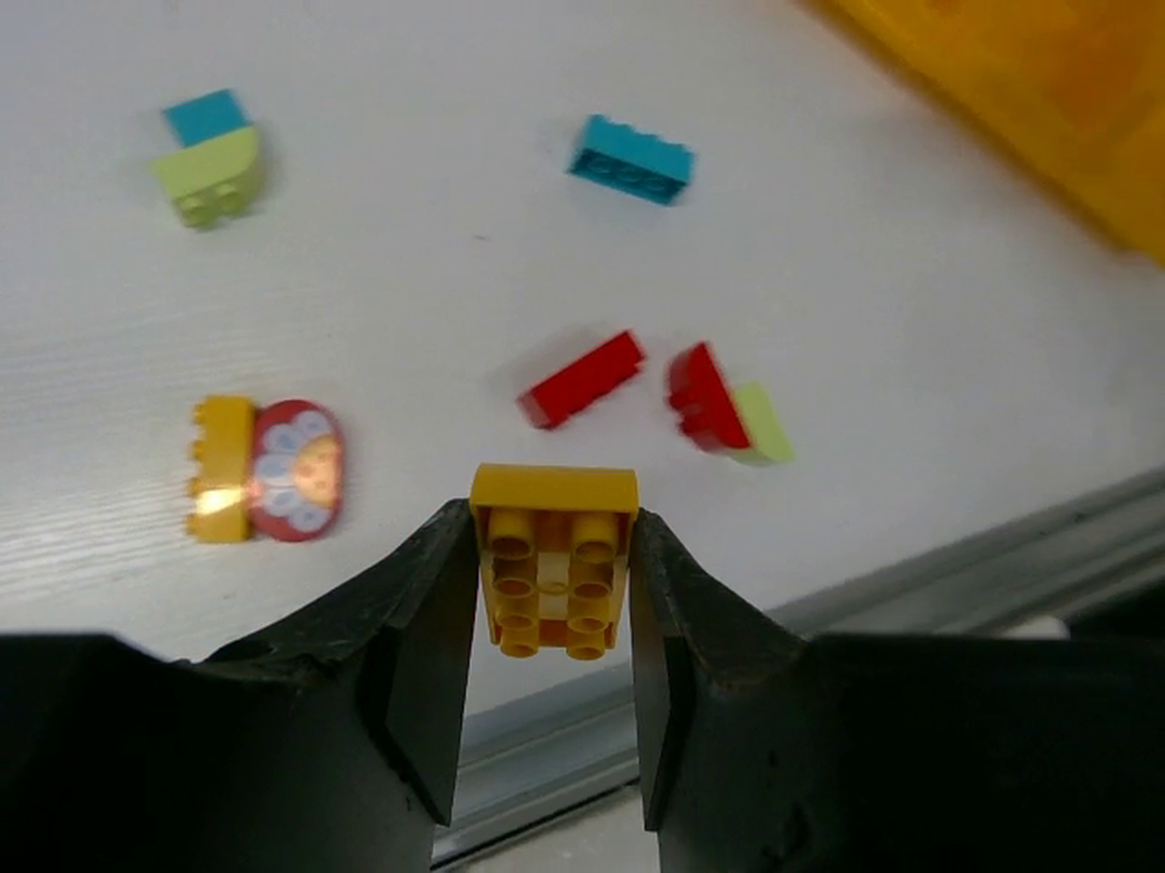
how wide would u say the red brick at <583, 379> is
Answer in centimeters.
2.2 centimeters.
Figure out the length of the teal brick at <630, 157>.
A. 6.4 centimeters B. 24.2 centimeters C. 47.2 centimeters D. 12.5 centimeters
A. 6.4 centimeters
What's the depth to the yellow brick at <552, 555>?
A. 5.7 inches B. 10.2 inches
A. 5.7 inches
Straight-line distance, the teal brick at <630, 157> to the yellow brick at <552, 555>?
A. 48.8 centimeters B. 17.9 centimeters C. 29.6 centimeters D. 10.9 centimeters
C. 29.6 centimeters
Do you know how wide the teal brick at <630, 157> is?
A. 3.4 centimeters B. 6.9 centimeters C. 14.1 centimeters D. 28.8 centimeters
A. 3.4 centimeters
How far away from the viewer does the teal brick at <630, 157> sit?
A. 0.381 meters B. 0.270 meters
A. 0.381 meters
